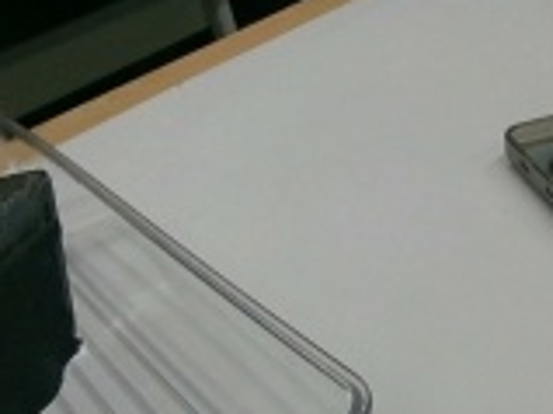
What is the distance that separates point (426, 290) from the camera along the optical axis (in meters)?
0.272

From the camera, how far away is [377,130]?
0.390 m

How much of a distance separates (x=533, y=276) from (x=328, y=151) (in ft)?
0.485

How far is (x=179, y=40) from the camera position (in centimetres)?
196.4

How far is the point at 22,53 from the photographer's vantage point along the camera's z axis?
1788 millimetres

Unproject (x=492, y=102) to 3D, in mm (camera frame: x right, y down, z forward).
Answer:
(113, -55, 387)

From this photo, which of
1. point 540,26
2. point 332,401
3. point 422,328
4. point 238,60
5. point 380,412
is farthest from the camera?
point 238,60

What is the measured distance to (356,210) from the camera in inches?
12.99

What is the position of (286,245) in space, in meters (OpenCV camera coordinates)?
(0.005, 0.016, 0.320)

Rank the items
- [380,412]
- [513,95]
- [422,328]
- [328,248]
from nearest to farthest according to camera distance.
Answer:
[380,412] → [422,328] → [328,248] → [513,95]

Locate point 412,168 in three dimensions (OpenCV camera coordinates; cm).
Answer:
(6.4, -1.8, 34.9)

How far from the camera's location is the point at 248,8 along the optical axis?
8.254 feet

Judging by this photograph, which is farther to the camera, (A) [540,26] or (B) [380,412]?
(A) [540,26]

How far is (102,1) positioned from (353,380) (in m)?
2.182

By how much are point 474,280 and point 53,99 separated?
5.604ft

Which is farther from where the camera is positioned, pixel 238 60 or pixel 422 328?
pixel 238 60

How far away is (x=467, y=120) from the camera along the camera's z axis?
0.376m

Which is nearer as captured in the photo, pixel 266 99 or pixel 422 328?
pixel 422 328

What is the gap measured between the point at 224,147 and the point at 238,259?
0.110 metres

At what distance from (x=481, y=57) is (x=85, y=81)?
156.2cm

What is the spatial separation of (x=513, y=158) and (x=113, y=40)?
1.670 m

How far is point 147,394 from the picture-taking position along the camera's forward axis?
0.261 m

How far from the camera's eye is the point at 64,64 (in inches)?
72.26
